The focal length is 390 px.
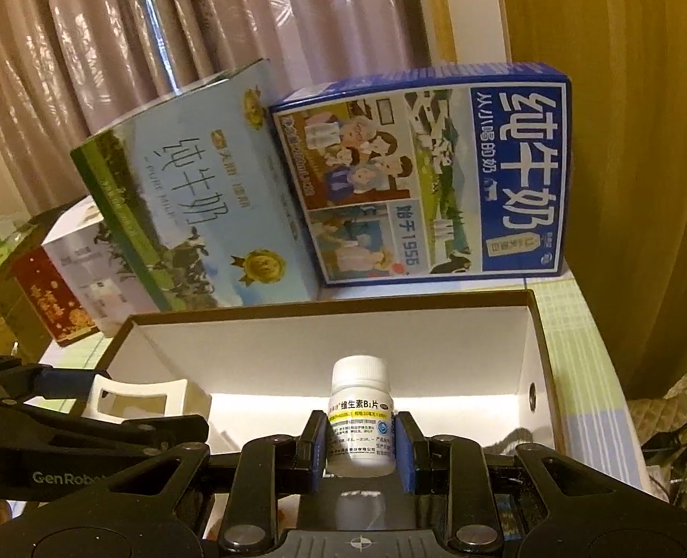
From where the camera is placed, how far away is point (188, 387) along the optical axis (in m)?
0.192

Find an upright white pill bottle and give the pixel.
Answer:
(360, 415)

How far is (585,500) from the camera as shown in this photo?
5.4 cm

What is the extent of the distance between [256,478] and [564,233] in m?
0.402

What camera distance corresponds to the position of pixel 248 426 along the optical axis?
34.6 cm

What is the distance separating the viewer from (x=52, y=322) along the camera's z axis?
504mm

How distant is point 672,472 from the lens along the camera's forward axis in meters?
0.410

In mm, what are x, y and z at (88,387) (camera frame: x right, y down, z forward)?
(-165, 64, 208)

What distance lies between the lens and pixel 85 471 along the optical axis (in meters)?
0.097

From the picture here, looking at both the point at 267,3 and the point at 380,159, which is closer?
the point at 380,159

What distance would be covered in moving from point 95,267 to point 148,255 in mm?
93

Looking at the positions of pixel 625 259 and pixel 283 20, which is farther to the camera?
pixel 283 20

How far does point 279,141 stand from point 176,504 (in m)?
0.367

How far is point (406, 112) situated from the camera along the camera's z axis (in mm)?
336

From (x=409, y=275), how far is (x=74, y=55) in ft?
4.915

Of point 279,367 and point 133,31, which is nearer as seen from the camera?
point 279,367

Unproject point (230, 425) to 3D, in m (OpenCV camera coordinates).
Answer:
(-0.110, 0.139, 0.352)

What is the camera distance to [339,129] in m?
0.357
